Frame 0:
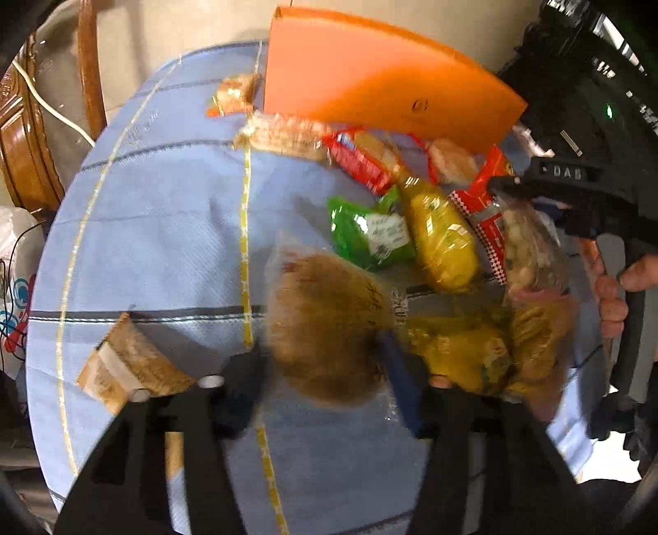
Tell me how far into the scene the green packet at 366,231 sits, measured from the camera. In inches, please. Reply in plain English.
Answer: In this image, the depth of the green packet at 366,231 is roughly 6.6 inches.
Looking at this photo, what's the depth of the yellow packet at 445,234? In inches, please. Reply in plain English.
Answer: From where the picture was taken, the yellow packet at 445,234 is about 6.5 inches away.
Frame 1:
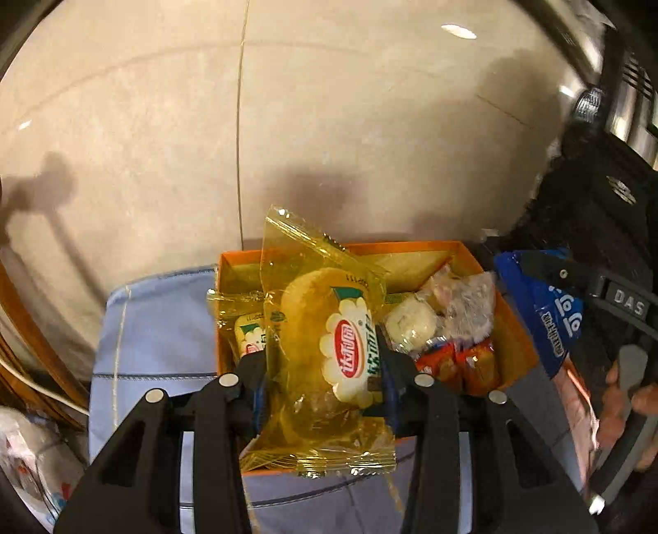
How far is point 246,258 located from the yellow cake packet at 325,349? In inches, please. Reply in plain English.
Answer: Going straight from point 246,258 to the yellow cake packet at 325,349 covers 8.0 inches.
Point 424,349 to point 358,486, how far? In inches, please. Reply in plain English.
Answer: A straight line from point 424,349 to point 358,486 would be 7.1 inches long.
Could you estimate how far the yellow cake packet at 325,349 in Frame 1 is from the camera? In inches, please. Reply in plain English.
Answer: Relative to the camera, the yellow cake packet at 325,349 in Frame 1 sits at a depth of 3.5 inches.
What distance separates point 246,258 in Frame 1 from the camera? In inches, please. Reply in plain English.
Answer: Point 246,258 in Frame 1 lies at roughly 10.6 inches from the camera.
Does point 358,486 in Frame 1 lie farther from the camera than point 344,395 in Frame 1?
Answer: Yep
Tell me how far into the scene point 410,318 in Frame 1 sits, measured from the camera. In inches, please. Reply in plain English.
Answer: The estimated depth of point 410,318 in Frame 1 from the camera is 11.0 inches.
